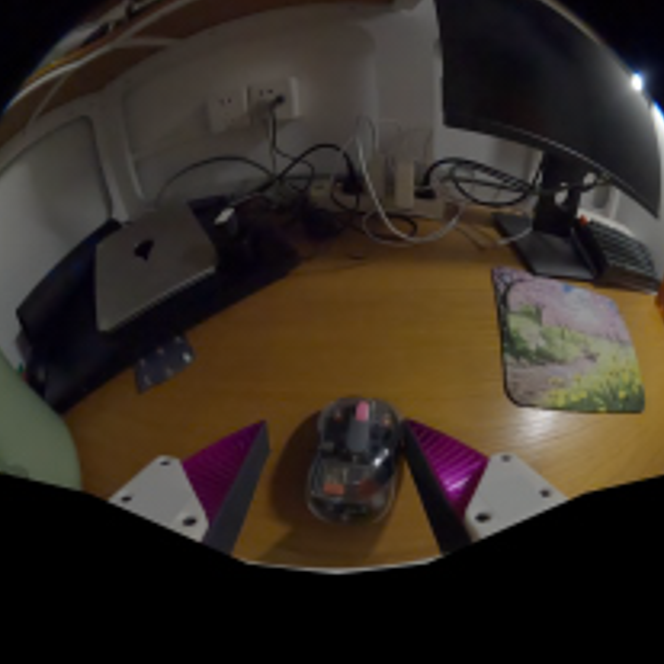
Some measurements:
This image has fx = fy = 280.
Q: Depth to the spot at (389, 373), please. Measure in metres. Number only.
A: 0.24
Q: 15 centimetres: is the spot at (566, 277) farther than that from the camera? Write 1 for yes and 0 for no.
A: 1
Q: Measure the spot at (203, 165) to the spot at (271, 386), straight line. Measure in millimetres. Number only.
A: 522
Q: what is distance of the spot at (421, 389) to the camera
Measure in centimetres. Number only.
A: 23
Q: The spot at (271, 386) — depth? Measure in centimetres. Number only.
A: 24
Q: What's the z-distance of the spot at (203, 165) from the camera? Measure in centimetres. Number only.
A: 48
